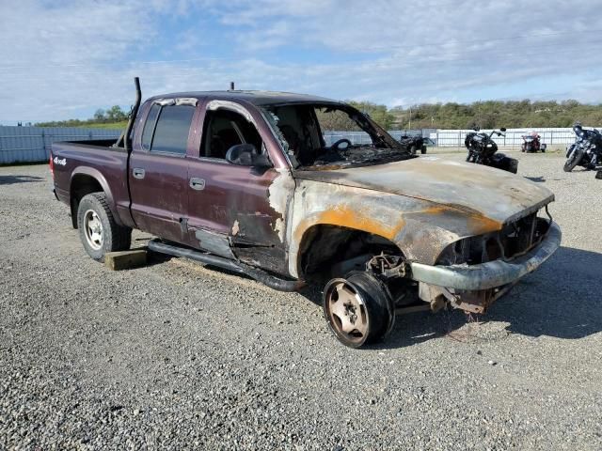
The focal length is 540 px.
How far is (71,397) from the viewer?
334 centimetres

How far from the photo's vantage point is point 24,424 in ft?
10.0

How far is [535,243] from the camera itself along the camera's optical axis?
14.4ft

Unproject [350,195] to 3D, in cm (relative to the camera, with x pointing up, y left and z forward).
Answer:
(21, -36, 389)

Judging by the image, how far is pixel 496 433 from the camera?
2979 mm

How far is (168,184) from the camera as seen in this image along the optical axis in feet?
17.3

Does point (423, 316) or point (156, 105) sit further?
point (156, 105)

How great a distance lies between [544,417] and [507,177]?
2193 millimetres

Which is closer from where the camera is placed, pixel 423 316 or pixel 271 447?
pixel 271 447

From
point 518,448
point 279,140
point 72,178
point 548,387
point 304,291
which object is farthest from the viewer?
point 72,178

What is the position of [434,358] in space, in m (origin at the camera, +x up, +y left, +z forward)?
(-0.97, -0.97, 3.91)

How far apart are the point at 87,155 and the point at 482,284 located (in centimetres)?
489

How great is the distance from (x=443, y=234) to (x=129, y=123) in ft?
13.4

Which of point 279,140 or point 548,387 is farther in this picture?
point 279,140

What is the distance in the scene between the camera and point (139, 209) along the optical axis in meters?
5.73

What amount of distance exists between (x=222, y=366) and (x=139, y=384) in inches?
22.4

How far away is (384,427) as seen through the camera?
3039mm

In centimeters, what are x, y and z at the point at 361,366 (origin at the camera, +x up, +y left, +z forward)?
(-100, -43, 378)

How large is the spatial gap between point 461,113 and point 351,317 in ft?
241

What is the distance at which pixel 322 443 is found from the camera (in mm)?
2900

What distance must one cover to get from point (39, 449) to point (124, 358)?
3.65ft

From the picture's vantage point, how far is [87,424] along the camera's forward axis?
306 cm

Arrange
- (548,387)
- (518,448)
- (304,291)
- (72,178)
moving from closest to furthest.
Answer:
(518,448) → (548,387) → (304,291) → (72,178)
